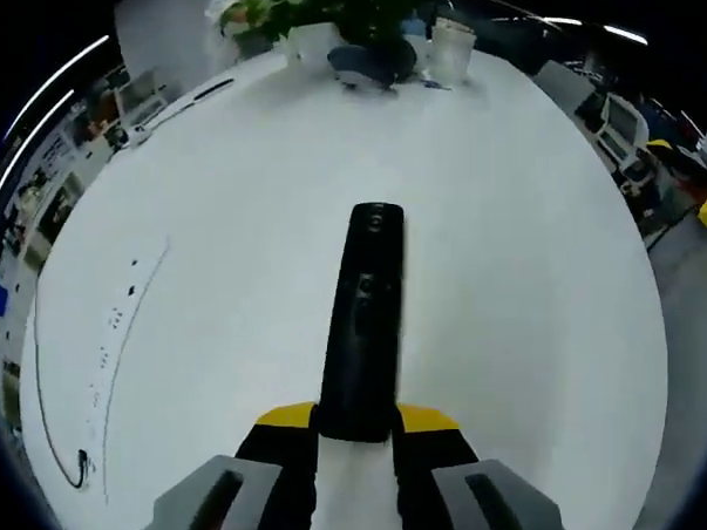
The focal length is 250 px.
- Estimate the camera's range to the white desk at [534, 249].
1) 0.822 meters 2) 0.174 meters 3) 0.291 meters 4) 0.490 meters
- 2)
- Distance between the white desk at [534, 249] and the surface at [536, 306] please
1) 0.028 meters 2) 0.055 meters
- 2)
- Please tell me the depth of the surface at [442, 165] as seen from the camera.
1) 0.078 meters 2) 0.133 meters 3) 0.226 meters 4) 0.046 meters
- 3)
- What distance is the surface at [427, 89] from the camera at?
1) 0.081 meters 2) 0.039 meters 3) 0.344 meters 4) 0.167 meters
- 3)
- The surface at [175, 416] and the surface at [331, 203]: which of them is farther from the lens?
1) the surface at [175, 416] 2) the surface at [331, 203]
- 2)
